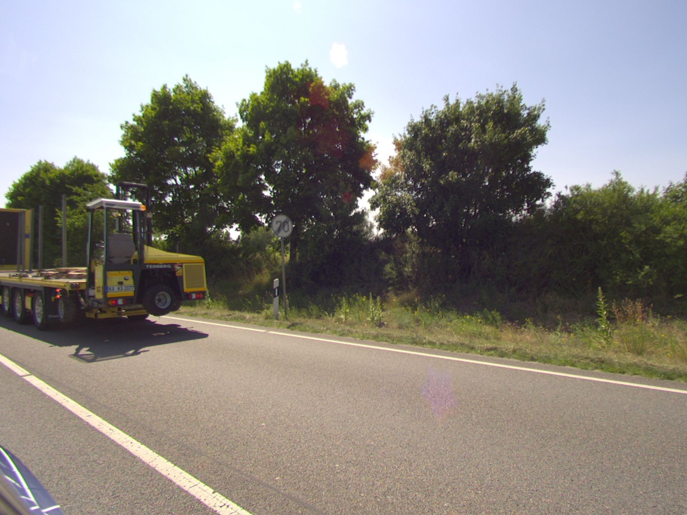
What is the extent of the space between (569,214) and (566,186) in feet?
2.84

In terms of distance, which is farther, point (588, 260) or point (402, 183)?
point (402, 183)

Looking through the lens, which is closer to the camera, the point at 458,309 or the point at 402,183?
the point at 458,309

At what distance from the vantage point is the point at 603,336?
7.71m

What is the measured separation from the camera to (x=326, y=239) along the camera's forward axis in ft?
50.4

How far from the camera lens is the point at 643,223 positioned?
985 centimetres

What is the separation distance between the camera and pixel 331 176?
55.2 feet

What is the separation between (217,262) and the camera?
8257mm

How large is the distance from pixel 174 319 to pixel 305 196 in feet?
28.5

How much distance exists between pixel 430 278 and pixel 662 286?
5.88 meters

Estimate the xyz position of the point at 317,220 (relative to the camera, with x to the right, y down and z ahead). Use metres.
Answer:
(-1.03, -1.46, 17.56)

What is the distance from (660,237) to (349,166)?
11.7 m

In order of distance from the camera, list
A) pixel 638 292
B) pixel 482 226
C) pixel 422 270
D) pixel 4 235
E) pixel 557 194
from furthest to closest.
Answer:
pixel 4 235 → pixel 422 270 → pixel 482 226 → pixel 557 194 → pixel 638 292

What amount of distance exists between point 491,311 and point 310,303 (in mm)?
5899

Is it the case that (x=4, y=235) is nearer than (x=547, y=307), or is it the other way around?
(x=547, y=307)

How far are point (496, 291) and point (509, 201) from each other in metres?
3.00

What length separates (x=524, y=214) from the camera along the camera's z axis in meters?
14.1

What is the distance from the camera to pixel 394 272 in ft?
45.9

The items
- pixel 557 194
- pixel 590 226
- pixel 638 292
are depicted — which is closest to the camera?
pixel 638 292

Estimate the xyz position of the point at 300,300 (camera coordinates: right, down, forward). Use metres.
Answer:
(-1.43, 1.39, 14.54)

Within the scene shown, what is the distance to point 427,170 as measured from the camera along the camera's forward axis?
41.1 ft

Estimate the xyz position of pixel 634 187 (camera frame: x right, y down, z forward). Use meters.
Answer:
(7.22, -1.69, 10.49)

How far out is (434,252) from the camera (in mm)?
15173
